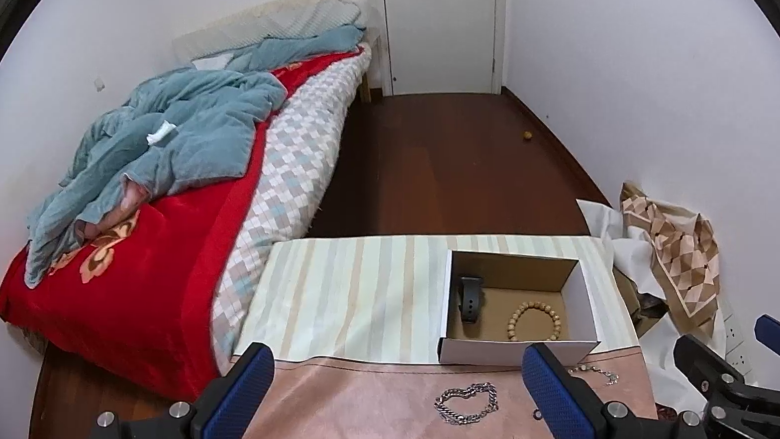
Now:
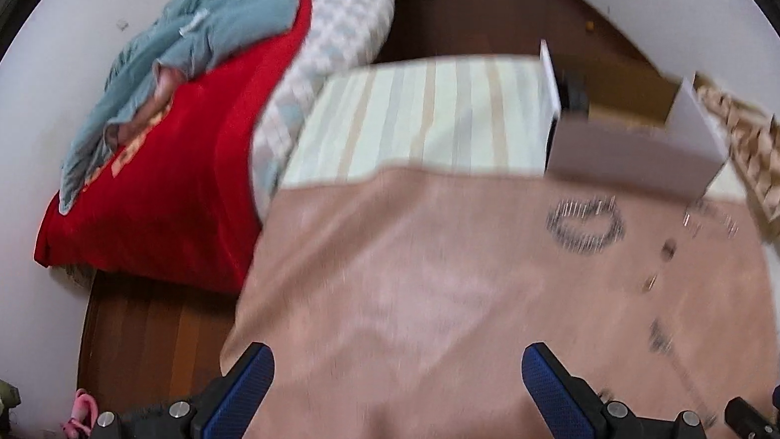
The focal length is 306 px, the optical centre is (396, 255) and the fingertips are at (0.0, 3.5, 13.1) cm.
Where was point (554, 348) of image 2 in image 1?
out of view
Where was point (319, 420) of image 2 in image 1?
out of view
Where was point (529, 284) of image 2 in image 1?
out of view
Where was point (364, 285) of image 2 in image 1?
out of view
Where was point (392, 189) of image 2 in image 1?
[320, 376]
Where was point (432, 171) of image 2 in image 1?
[350, 364]
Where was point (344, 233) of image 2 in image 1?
[287, 407]
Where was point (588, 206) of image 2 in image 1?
[469, 391]
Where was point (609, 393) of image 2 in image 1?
out of view
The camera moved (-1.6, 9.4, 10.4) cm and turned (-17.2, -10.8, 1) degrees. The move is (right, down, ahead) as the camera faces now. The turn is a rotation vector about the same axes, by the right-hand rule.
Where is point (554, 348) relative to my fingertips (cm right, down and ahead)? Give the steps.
Same point in image 1: out of view, so can't triangulate
Depth by eye ≈ 18.5 cm
Right of the camera ≈ 11.0 cm
Down from the camera ≈ 6.5 cm
Offset = (right, down, depth) − fingertips = (11.0, 6.5, 18.5) − (0.0, 3.5, 13.1) = (11.0, 3.0, 5.4) cm
Is that point where the fingertips would close? no
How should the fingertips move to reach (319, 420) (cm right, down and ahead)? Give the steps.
Same point in image 1: out of view, so can't triangulate
Depth by eye ≈ 19.8 cm
Right of the camera ≈ -5.7 cm
Down from the camera ≈ 12.2 cm
Offset = (right, down, depth) − fingertips = (-5.7, 12.2, 19.8) − (0.0, 3.5, 13.1) = (-5.7, 8.7, 6.7) cm
Is that point where the fingertips would close? no
